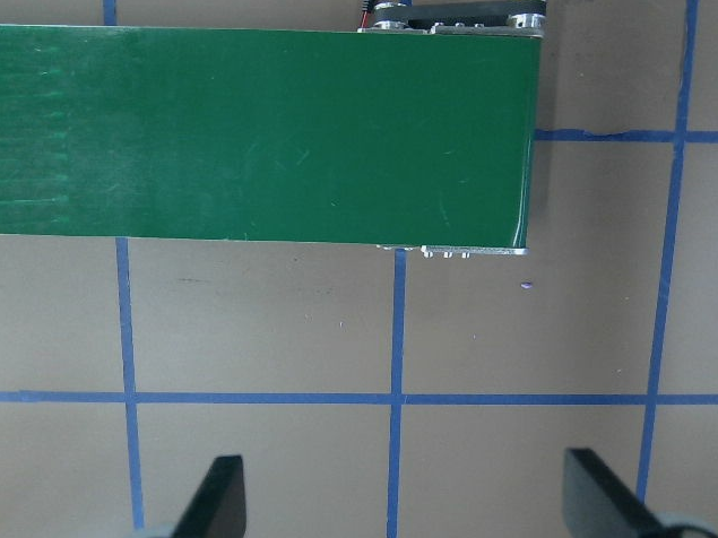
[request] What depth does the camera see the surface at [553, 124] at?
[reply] 446 mm
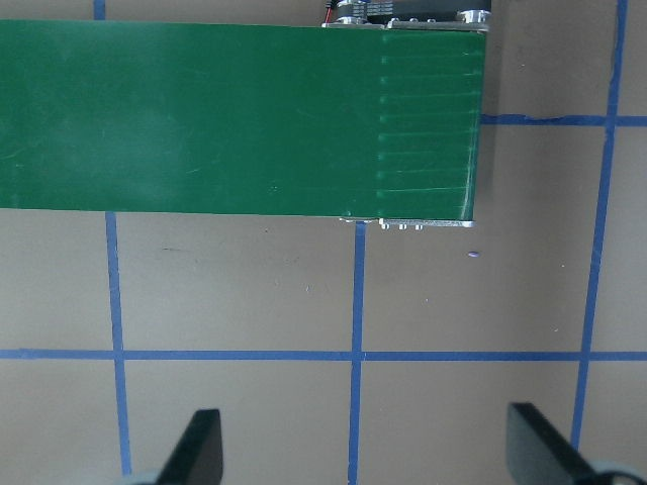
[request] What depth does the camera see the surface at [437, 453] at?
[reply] 508 mm
